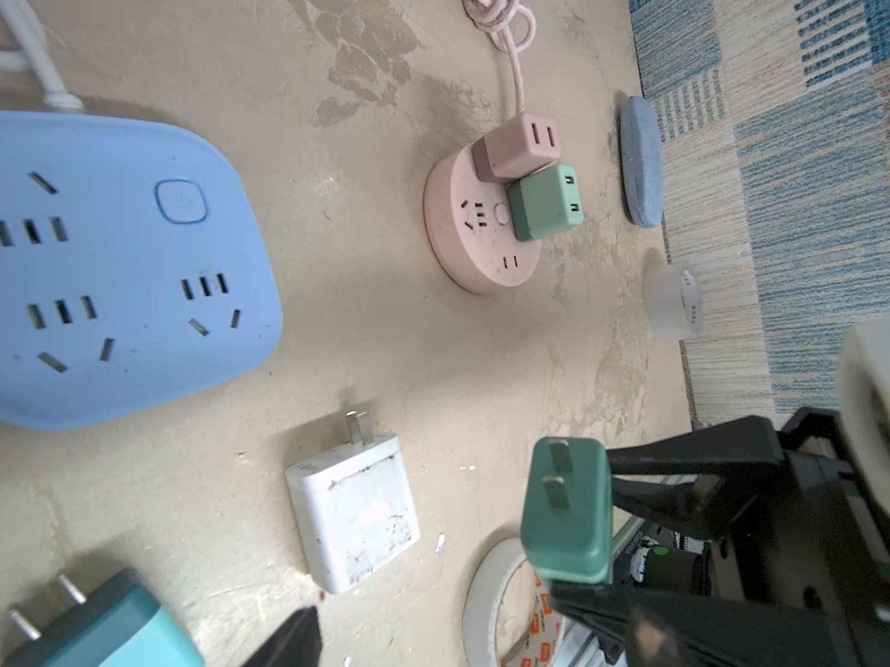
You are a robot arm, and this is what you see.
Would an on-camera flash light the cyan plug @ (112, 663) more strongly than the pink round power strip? Yes
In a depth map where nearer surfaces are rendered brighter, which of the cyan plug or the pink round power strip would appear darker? The pink round power strip
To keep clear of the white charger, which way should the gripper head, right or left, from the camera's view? Right
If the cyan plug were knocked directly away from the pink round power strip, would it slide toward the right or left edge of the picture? Left
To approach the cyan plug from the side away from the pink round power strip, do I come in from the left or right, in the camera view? Left
